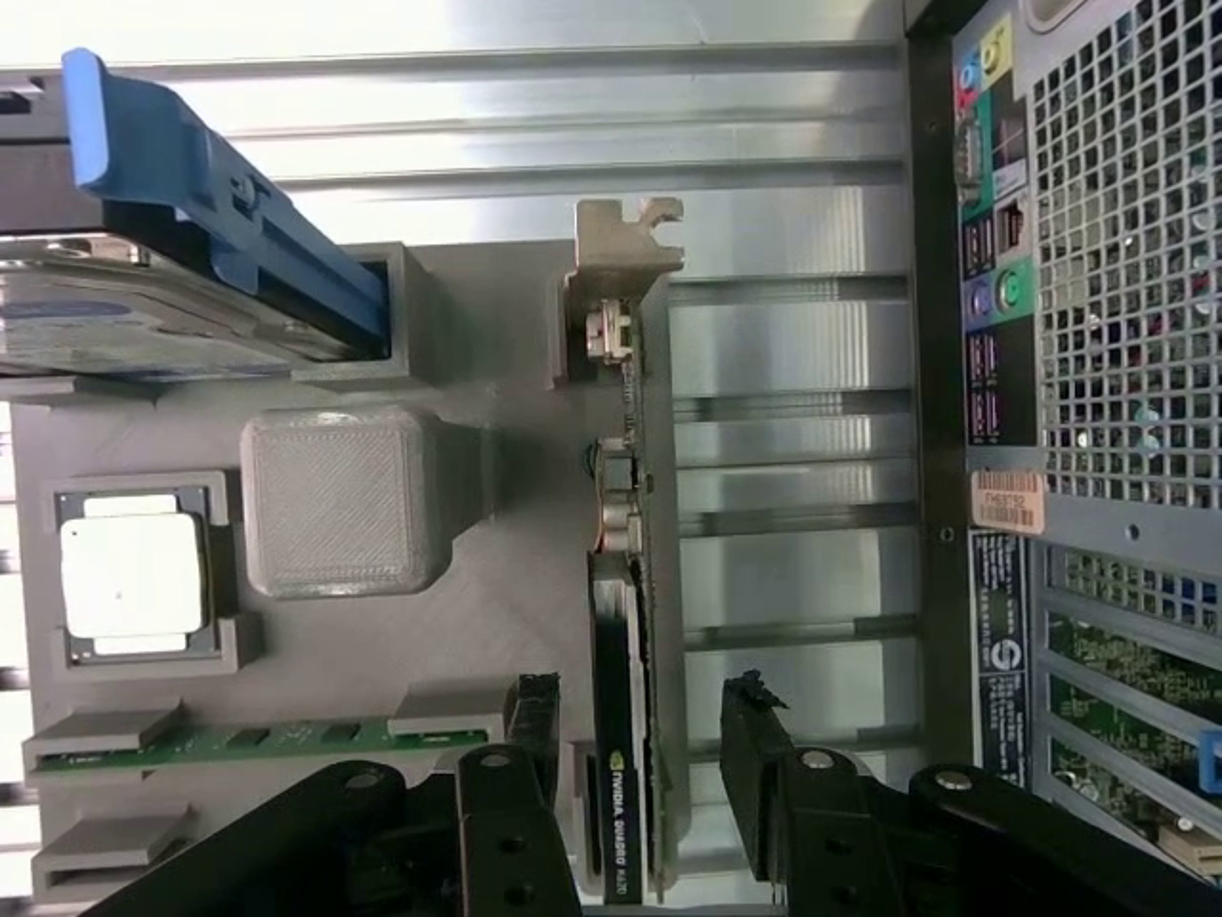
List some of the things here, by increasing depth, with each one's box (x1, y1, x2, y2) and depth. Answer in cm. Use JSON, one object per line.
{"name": "hard drive", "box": [0, 50, 390, 380], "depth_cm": 10.3}
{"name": "gray plastic box", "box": [241, 403, 481, 598], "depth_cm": 10.9}
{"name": "green RAM stick", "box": [34, 718, 489, 776], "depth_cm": 23.3}

